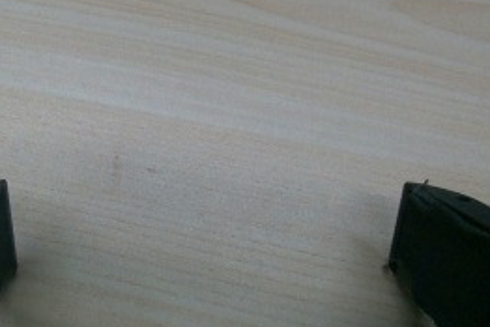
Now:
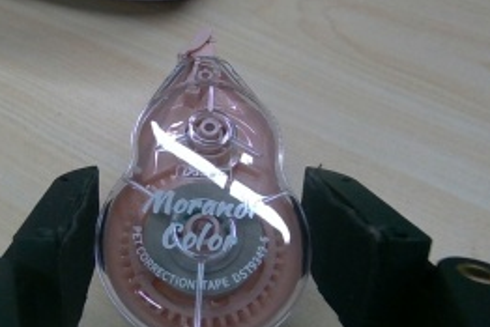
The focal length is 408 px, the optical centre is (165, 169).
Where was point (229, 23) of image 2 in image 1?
out of view
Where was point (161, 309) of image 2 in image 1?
out of view
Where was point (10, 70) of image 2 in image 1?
out of view
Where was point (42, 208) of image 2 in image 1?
on the gripper
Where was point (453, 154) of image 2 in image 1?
[109, 58]
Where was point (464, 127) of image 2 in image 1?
[124, 27]
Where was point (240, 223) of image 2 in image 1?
out of view
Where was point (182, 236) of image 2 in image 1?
out of view
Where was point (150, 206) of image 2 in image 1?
out of view
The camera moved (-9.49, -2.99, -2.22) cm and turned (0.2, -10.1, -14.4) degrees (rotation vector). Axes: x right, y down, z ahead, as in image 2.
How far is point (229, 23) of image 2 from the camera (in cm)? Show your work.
In image 1: out of view, so can't triangulate
Depth: about 19.0 cm
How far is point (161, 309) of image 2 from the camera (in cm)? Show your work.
In image 1: out of view, so can't triangulate
Depth: about 8.3 cm
